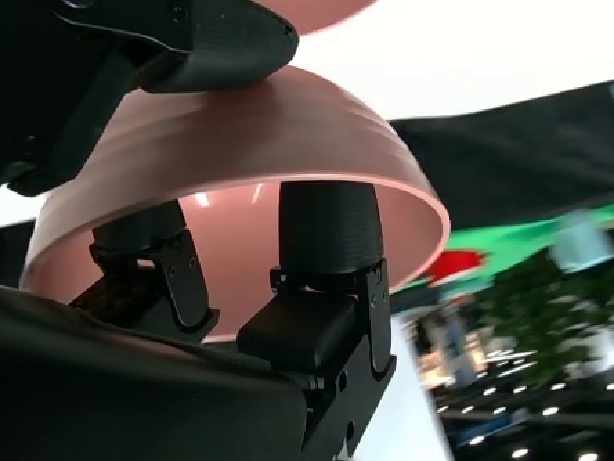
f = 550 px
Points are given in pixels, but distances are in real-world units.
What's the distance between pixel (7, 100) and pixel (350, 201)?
74 mm
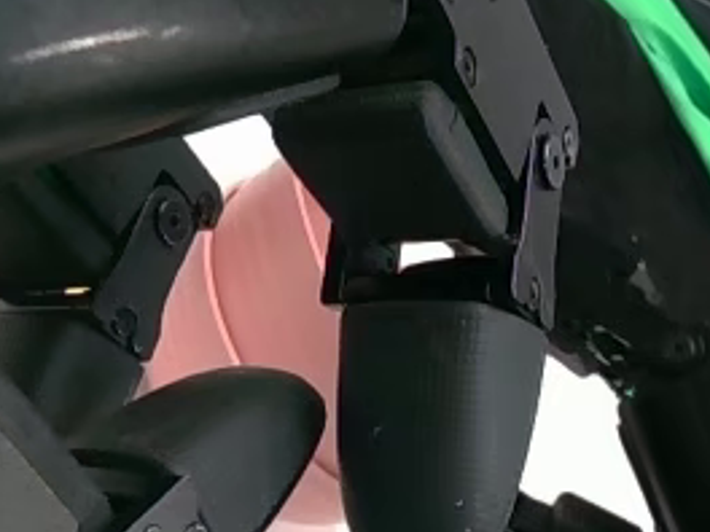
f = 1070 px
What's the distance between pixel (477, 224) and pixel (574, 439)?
482 mm
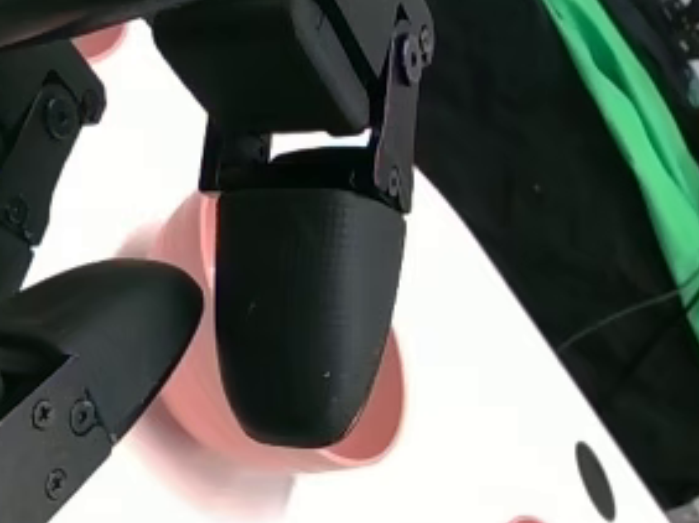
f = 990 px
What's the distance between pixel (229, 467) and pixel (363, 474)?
94 mm
